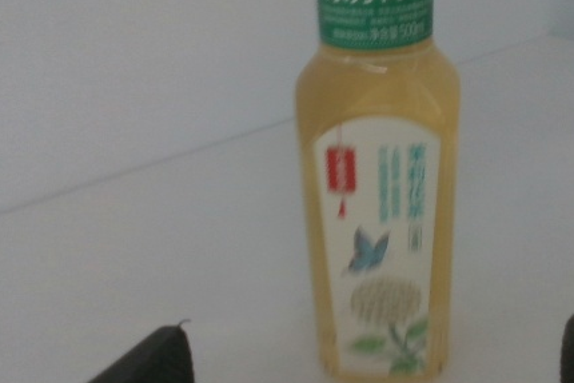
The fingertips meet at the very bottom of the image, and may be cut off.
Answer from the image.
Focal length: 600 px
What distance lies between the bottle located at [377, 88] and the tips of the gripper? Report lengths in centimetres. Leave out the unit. 10.9
